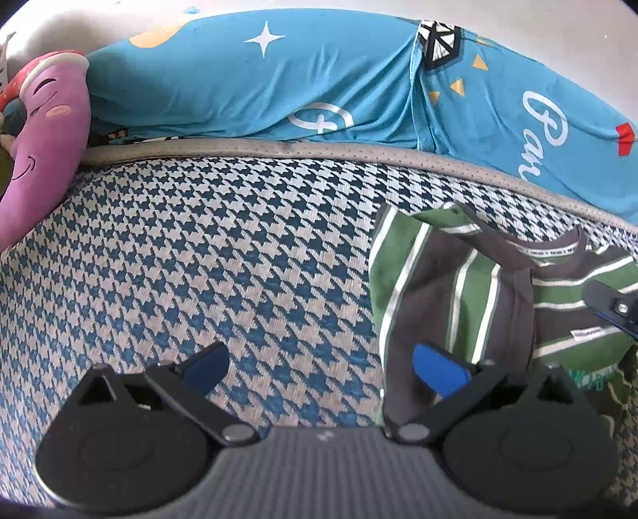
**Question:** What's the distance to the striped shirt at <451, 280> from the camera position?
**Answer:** 0.223 m

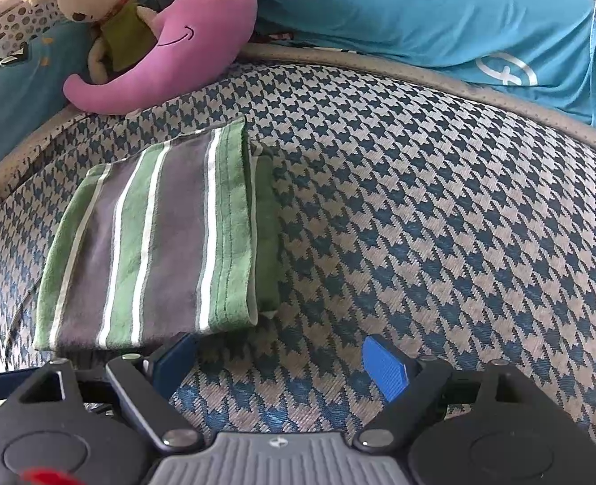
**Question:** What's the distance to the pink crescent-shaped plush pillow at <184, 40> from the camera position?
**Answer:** 0.333 m

